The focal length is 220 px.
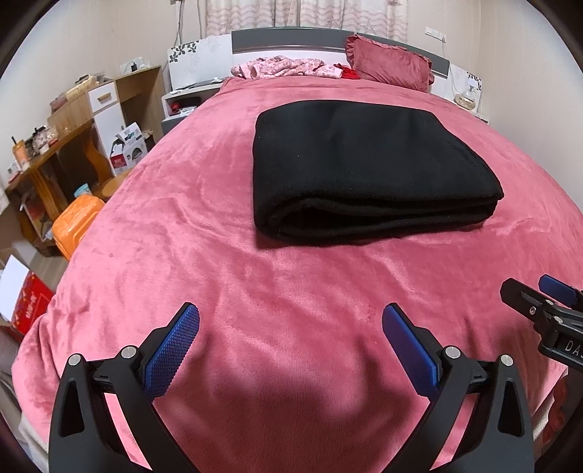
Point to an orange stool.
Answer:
(74,226)

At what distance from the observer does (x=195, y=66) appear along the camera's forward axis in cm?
121.0

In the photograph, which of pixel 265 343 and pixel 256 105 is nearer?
pixel 265 343

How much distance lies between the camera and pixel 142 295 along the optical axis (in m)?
0.159

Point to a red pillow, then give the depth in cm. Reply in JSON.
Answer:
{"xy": [390, 69], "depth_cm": 115.1}

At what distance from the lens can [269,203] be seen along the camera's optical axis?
158 millimetres

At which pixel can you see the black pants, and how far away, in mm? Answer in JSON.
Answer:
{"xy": [364, 167], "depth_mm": 178}

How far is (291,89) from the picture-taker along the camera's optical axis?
0.681 m

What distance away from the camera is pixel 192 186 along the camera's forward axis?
0.263 metres

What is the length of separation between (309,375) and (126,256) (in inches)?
8.07

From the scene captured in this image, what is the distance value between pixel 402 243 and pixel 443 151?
13.2 centimetres

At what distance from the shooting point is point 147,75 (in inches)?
48.30

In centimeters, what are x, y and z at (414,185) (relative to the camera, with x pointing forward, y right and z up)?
(16.9, 10.7, 5.1)

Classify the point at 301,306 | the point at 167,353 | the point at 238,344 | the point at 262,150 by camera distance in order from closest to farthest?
1. the point at 167,353
2. the point at 238,344
3. the point at 301,306
4. the point at 262,150

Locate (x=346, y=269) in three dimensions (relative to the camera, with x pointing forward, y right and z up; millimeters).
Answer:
(181, 46, -21)

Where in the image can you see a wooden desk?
(54, 145)

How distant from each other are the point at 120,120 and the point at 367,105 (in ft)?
4.938

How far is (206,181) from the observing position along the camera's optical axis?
268 mm

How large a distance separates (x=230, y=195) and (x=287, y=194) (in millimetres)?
115

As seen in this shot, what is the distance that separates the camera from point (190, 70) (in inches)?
48.20

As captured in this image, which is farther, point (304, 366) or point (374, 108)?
point (374, 108)

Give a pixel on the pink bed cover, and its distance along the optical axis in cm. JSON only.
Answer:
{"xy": [204, 233], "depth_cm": 20.9}
